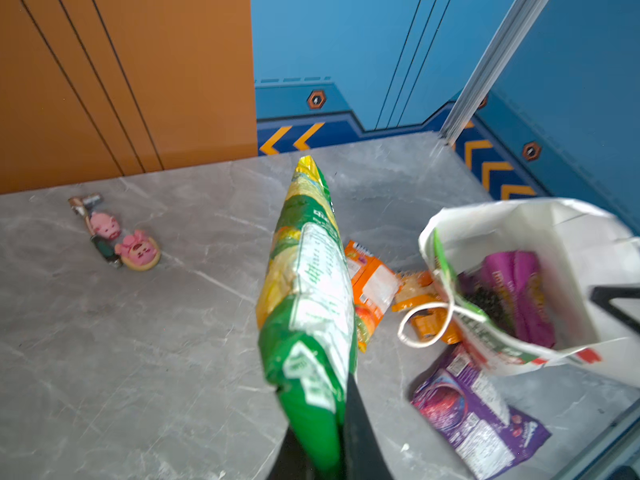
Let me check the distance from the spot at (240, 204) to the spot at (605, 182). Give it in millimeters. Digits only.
743

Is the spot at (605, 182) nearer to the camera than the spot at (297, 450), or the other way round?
spot at (297, 450)

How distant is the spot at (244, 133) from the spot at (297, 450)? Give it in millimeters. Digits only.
611

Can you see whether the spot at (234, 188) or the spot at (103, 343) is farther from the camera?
spot at (234, 188)

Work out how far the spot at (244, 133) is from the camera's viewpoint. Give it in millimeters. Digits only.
590

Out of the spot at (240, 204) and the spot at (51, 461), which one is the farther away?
spot at (240, 204)

